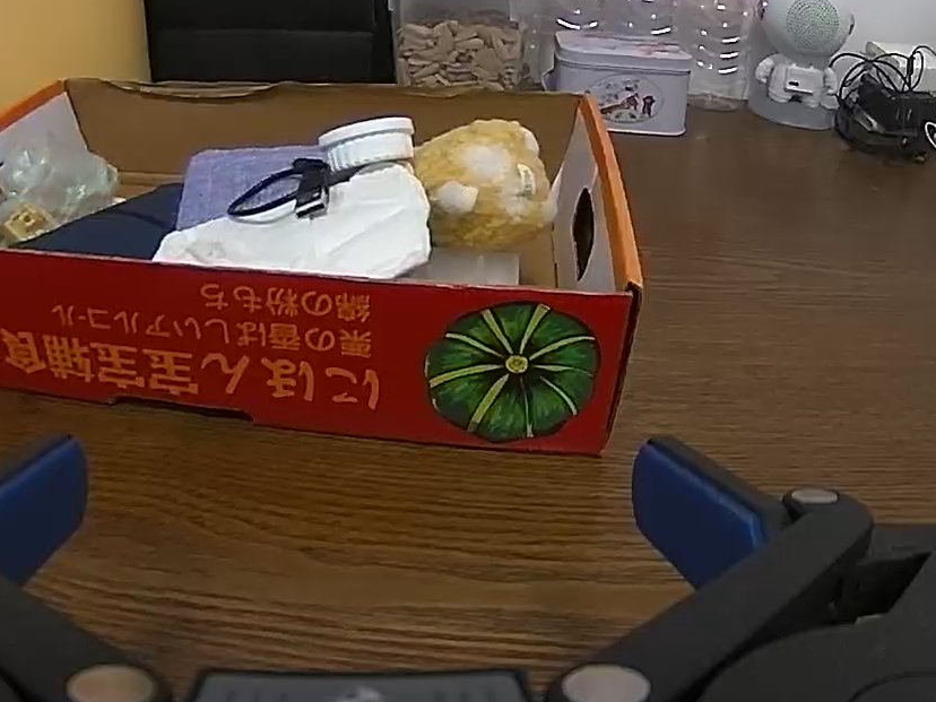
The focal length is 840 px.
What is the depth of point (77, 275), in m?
0.29
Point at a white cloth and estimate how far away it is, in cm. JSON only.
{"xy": [370, 230], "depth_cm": 31.3}
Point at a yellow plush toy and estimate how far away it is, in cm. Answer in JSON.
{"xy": [483, 174], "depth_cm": 32.2}
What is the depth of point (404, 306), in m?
0.27
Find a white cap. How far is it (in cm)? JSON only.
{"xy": [382, 138], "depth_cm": 34.6}
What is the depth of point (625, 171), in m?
0.55
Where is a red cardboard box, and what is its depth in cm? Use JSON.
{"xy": [363, 357], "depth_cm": 28.7}
